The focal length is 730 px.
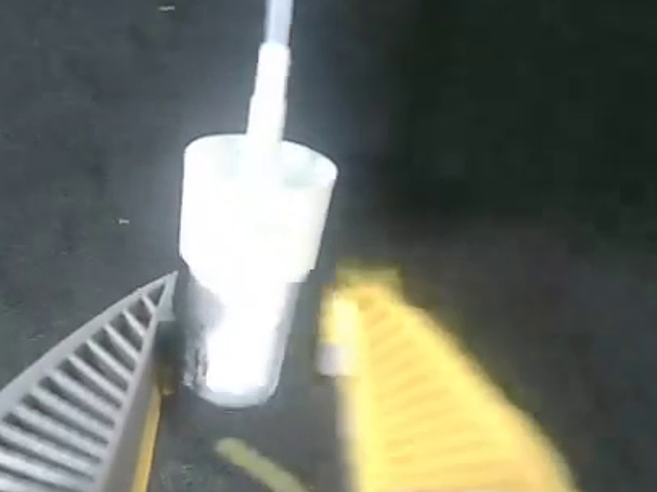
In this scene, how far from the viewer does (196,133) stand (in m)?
0.152

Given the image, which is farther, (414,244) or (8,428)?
(414,244)

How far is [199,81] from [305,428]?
0.081 meters

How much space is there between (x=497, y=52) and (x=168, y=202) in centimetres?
7.6

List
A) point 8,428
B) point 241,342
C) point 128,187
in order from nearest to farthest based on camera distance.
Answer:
1. point 8,428
2. point 241,342
3. point 128,187

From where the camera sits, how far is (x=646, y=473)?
150 mm

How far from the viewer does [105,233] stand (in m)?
0.170

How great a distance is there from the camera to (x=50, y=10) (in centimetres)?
15.4

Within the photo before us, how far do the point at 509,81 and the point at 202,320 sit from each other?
6.8cm

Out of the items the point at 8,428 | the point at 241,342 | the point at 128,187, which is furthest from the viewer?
the point at 128,187

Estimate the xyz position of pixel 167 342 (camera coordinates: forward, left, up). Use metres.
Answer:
(0.117, 0.026, -0.016)

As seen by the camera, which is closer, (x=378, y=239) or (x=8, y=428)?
(x=8, y=428)

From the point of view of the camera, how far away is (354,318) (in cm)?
12.0

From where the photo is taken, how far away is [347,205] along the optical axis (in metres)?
0.149

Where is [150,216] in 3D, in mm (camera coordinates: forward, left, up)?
(164, 40, 7)

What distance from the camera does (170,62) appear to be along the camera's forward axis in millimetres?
149

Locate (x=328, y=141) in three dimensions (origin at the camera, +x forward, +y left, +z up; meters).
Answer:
(0.146, 0.000, 0.021)

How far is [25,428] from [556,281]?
9.7 centimetres

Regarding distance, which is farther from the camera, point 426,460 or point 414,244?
point 414,244

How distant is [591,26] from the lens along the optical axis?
0.408ft

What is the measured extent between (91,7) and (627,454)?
0.461 ft

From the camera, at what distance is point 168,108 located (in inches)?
6.02

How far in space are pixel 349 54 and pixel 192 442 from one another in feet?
0.346
